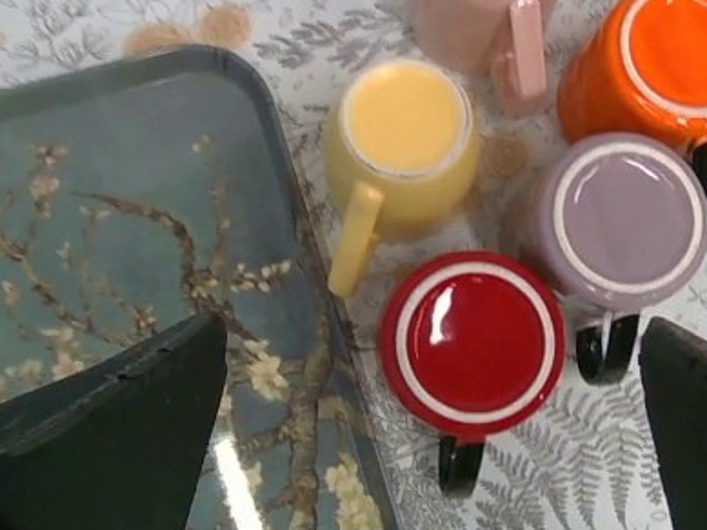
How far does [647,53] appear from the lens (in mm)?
319

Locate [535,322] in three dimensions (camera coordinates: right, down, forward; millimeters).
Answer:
(80, 25, 305)

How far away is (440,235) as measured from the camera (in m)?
0.397

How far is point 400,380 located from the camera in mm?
306

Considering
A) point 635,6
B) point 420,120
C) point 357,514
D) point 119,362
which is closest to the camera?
point 119,362

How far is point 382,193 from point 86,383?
0.699ft

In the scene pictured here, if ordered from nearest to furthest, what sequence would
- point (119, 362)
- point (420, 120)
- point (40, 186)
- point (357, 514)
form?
1. point (119, 362)
2. point (420, 120)
3. point (357, 514)
4. point (40, 186)

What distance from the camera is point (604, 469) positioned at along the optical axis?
38.0 cm

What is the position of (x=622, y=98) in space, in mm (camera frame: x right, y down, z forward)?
(127, -79, 322)

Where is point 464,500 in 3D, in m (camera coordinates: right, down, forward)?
(0.060, 0.127, 0.381)

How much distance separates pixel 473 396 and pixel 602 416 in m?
0.121

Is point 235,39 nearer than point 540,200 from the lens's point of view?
No

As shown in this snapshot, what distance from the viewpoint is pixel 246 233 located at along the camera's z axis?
0.395 m

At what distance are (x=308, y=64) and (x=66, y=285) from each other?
7.03 inches

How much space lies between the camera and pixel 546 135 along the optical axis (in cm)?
40.1

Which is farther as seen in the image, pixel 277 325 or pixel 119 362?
pixel 277 325

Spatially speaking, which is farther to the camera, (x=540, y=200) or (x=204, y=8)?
(x=204, y=8)

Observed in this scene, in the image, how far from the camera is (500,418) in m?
0.302

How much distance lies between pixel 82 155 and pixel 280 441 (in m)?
0.189

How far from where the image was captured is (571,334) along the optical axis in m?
0.386

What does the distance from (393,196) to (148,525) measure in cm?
21.3

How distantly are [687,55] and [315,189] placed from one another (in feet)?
0.676

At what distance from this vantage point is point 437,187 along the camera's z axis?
308 millimetres
